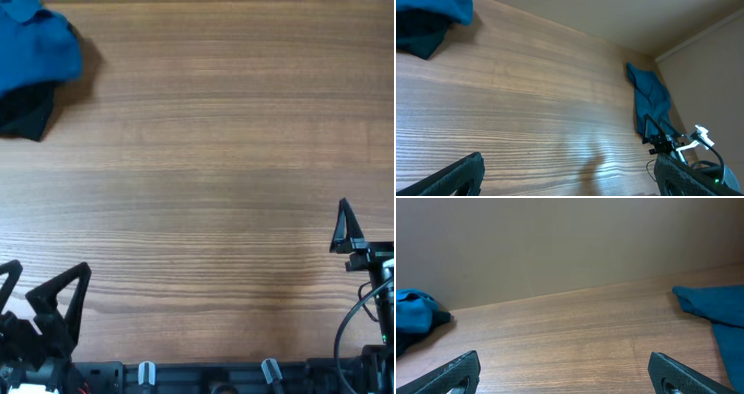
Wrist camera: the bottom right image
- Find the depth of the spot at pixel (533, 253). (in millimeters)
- roughly 574mm
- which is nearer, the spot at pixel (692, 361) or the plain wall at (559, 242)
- the spot at pixel (692, 361)
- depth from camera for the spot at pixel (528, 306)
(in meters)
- roughly 0.594m
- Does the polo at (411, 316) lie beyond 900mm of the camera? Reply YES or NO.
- NO
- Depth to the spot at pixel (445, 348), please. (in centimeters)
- roughly 47.5cm
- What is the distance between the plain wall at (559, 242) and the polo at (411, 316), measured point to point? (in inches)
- roughly 19.0in
